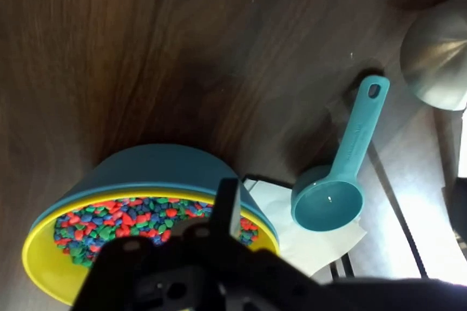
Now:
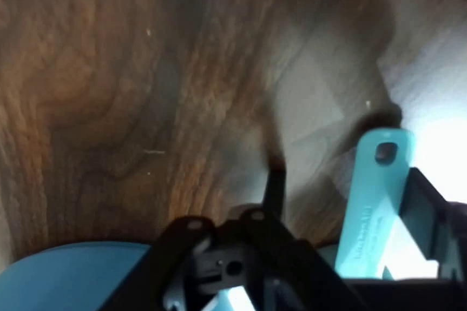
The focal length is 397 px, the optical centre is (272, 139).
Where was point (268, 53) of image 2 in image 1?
[306, 18]
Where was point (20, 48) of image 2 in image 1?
[188, 1]
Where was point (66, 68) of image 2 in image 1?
[205, 15]
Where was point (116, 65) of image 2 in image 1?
[230, 16]
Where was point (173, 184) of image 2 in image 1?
[233, 100]
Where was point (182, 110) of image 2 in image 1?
[254, 47]
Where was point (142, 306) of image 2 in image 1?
on the gripper
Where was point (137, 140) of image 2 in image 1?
[224, 65]
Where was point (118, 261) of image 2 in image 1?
[188, 152]
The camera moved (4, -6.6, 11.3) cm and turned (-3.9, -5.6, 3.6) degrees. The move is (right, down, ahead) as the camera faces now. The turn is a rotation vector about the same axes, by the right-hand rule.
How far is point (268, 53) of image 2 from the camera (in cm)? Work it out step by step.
Same point in image 1: (306, 18)
Lens distortion: small
Corrected for the turn = (306, 18) rotated by (3.9, 5.6, -3.6) degrees = (338, -17)
Shift in x = 338 - 268 = 70 px
Pixels from centre = 338 - 272 = 66 px
Depth = (focal length · move right - pixels from centre · move ahead) / shift = (397 · 4 - 66 · 11.3) / 70 = (1588 - 745.8) / 70 = 842.2 / 70 = 12.0 cm
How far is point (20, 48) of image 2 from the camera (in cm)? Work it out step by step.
Same point in image 1: (188, 1)
Lens distortion: small
Corrected for the turn = (188, 1) rotated by (3.9, 5.6, -3.6) degrees = (217, -23)
Shift in x = 217 - 20 = 197 px
Pixels from centre = 217 - 272 = -55 px
Depth = (focal length · move right - pixels from centre · move ahead) / shift = (397 · 4 - (-55) · 11.3) / 197 = (1588 - (-621.5)) / 197 = 2209.5 / 197 = 11.2 cm
